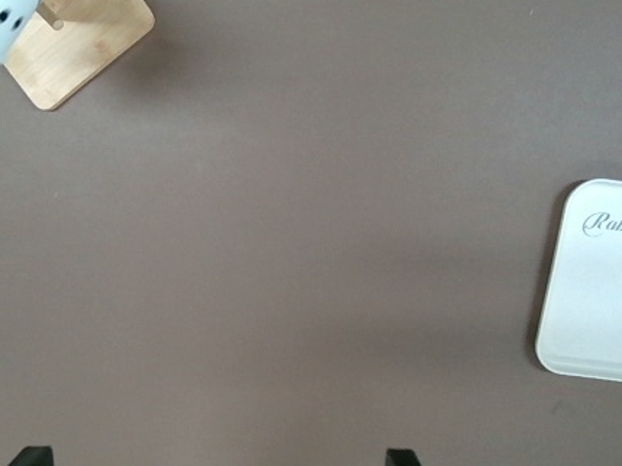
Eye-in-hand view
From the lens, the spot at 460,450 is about 676 millimetres away.
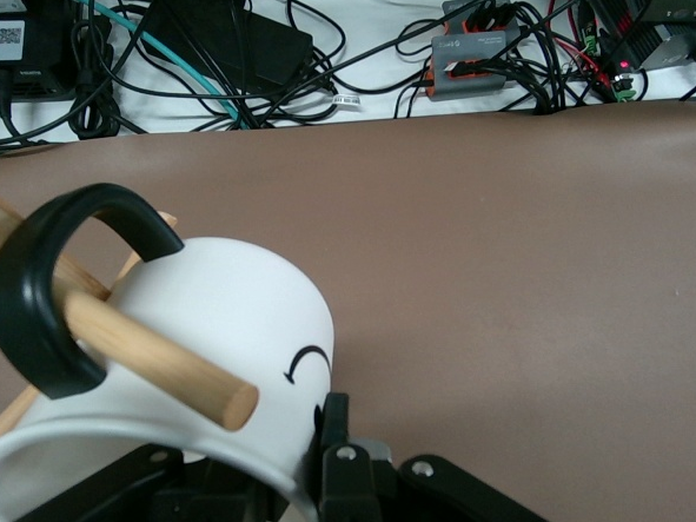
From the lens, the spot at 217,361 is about 121 millimetres away.
